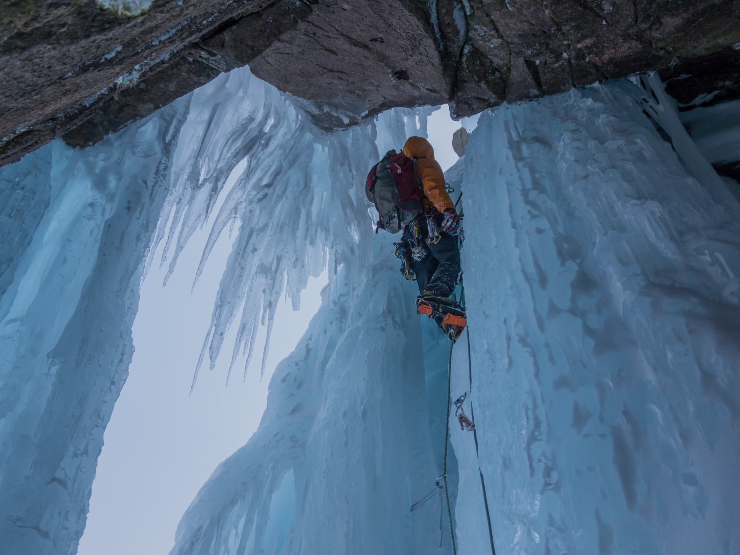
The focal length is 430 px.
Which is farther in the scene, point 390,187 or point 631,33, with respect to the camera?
point 390,187

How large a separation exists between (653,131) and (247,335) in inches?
172

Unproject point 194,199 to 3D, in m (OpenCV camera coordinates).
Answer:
(-1.82, -0.81, 4.35)

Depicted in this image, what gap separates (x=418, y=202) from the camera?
3919 mm

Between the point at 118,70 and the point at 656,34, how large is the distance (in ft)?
10.5

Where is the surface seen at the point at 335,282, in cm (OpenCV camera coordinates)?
(-47, 7, 578)

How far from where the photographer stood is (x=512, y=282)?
2381 mm

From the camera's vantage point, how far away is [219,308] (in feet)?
15.6

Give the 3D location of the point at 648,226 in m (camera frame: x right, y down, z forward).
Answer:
(1.33, -0.25, 2.07)

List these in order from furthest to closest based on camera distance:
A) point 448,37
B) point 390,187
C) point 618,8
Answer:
point 390,187 → point 448,37 → point 618,8

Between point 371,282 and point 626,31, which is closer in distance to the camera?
point 626,31

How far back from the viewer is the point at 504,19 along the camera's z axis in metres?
2.88

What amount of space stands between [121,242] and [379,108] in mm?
2612

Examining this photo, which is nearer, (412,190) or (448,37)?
(448,37)

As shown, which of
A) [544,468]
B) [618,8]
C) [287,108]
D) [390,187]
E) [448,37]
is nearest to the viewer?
[544,468]

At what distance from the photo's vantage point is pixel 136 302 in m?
3.60

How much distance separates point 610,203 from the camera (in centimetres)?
231

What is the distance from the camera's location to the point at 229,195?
4757mm

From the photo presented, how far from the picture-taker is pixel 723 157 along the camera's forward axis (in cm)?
300

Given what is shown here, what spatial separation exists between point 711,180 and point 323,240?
3969 millimetres

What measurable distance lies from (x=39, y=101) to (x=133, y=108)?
1641mm

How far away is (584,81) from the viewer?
10.4 feet

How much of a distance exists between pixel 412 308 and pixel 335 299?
1376mm
